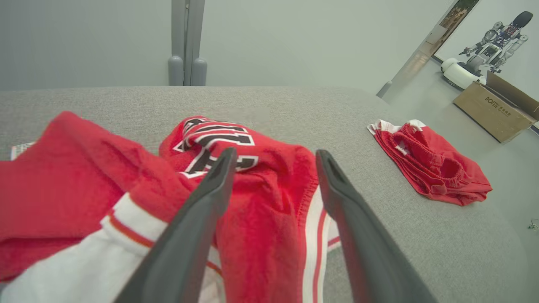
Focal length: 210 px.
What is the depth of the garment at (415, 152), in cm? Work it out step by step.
Physical span: about 20.1 cm
Endpoints: (376, 122), (477, 200)
Span in pixels = sqrt((477 - 376)^2 + (200 - 122)^2) = 128 px
Distance = focal length * physical span / span in pixels = 210 * 20.1 / 128 = 33.0 cm
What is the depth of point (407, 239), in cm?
23.8
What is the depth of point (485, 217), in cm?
33.9
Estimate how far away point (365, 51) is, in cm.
83.4
